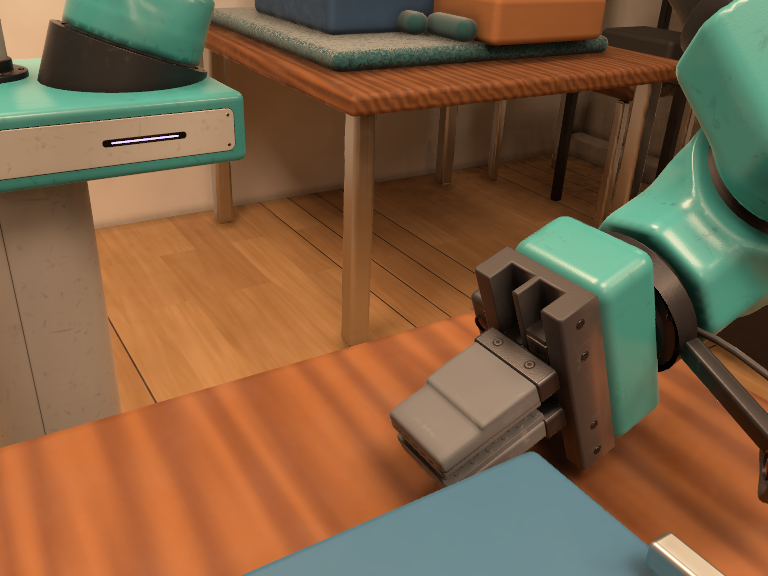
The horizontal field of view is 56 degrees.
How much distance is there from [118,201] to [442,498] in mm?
2482

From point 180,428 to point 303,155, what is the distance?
2.547 metres

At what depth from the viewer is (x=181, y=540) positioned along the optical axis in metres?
0.294

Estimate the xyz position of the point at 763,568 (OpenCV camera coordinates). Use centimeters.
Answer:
(15.4, 11.4, 29.4)

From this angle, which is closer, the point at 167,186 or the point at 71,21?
the point at 71,21

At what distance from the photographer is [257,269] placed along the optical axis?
2280mm

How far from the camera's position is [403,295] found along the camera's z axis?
7.106 feet

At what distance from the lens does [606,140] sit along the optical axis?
11.478ft

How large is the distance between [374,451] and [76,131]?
1.790ft

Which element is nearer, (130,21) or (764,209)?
(764,209)

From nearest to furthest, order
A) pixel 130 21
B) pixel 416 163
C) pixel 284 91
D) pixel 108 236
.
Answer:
pixel 130 21
pixel 108 236
pixel 284 91
pixel 416 163

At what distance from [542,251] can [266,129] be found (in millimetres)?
2512

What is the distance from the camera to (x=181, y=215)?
265.0 centimetres

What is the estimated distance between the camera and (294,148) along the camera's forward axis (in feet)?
9.162

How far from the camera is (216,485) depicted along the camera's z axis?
32.3 cm

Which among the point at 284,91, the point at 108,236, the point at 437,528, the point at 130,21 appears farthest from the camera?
the point at 284,91

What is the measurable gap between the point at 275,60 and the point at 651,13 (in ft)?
6.689

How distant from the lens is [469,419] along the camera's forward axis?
0.290 metres

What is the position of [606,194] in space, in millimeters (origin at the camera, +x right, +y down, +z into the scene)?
(802, -337, 2610)

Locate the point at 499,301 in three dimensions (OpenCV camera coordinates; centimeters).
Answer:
(5.0, 0.6, 31.2)

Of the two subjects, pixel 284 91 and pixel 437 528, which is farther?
pixel 284 91

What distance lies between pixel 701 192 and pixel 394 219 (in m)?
2.398

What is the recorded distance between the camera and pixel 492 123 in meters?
3.278
